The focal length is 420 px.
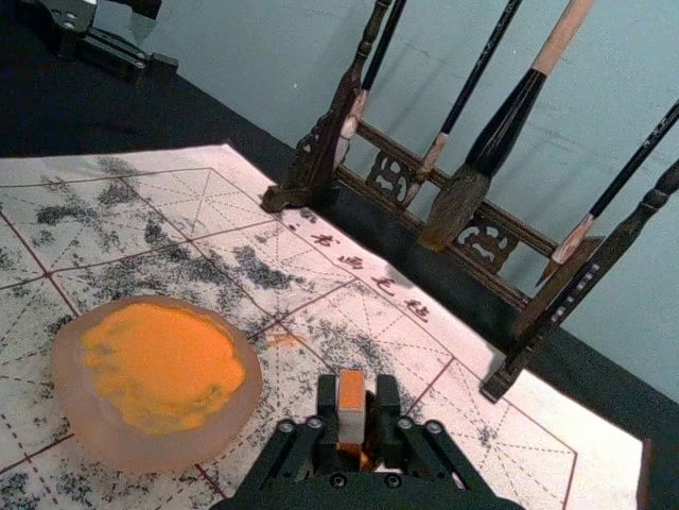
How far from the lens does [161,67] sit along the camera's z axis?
0.288 m

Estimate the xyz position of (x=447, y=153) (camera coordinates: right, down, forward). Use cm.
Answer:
(12.0, -11.0, 45.2)

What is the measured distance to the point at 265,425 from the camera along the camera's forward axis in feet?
0.711

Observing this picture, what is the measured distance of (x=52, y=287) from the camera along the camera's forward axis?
0.775 ft

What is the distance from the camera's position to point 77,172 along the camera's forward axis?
33.7 cm

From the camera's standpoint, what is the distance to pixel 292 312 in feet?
0.958

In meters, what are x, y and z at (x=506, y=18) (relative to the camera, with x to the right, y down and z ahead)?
(0.112, -0.157, 0.274)

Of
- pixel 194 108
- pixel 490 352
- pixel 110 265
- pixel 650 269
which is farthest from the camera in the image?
pixel 194 108

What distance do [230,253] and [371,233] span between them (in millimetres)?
167

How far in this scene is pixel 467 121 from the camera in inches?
17.10

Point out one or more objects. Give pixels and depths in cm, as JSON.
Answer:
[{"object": "small orange-ended block", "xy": [350, 426], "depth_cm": 14.5}]

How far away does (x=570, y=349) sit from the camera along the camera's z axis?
399 millimetres

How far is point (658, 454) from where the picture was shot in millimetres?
313

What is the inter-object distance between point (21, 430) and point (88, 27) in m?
0.235

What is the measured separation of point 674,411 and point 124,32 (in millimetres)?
899

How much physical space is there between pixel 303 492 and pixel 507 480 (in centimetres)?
19.8

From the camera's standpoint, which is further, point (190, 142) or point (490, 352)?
point (190, 142)

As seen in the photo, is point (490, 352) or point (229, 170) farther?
point (229, 170)
